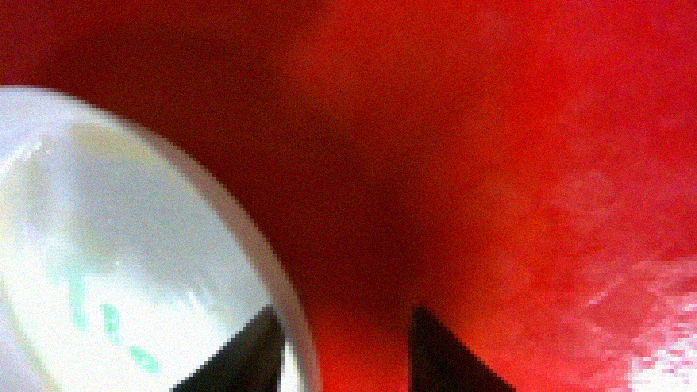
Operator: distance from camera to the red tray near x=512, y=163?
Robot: It's about 0.079 m away.
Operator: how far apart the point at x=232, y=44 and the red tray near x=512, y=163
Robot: I'd say 0.079 m.
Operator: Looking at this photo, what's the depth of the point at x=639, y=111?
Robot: It's about 0.069 m away.
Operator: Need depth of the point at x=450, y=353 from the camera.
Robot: Maybe 0.067 m.
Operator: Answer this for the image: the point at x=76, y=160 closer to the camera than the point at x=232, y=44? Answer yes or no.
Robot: No.
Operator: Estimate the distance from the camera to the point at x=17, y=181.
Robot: The camera is 0.133 m from the point at x=17, y=181.
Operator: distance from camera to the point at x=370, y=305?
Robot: The camera is 0.101 m from the point at x=370, y=305.
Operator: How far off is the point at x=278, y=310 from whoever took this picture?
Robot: 0.096 m.
